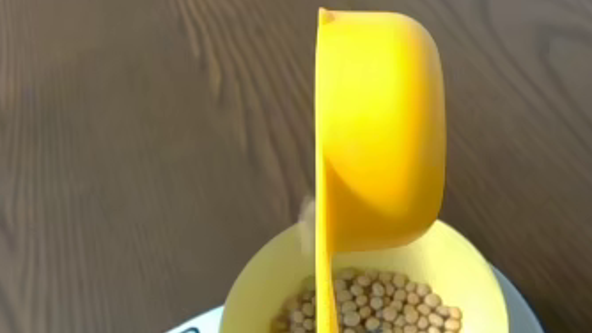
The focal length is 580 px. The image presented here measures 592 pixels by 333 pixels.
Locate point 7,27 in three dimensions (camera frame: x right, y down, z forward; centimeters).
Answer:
(-31.2, -15.0, 64.3)

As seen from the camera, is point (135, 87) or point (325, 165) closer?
point (325, 165)

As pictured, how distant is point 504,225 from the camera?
0.34 metres

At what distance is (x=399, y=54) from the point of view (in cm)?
13.3

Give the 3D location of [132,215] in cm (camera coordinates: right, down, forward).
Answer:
(-11.7, 3.6, 41.8)

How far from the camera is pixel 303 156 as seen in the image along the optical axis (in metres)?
0.42

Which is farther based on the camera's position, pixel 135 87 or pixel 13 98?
pixel 13 98

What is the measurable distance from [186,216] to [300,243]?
0.15 m

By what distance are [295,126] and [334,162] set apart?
31.3 centimetres

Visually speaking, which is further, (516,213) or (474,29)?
(474,29)

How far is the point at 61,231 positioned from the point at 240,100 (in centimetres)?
16.9

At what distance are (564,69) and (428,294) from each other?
233mm

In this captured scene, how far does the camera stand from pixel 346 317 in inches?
10.79

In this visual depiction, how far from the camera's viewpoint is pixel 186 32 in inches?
21.88

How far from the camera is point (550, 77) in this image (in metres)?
0.41

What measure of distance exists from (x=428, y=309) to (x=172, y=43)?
37.9 cm

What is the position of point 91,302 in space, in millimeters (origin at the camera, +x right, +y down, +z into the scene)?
(-133, 89, 375)

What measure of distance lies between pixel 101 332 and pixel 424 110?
0.975 ft

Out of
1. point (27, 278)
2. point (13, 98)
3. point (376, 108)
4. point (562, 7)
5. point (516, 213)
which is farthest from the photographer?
point (13, 98)

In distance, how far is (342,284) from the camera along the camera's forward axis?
286 mm

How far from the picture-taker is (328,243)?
0.12m

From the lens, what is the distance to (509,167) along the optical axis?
1.212 feet

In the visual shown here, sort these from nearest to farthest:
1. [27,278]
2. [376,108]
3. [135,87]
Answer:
[376,108] < [27,278] < [135,87]
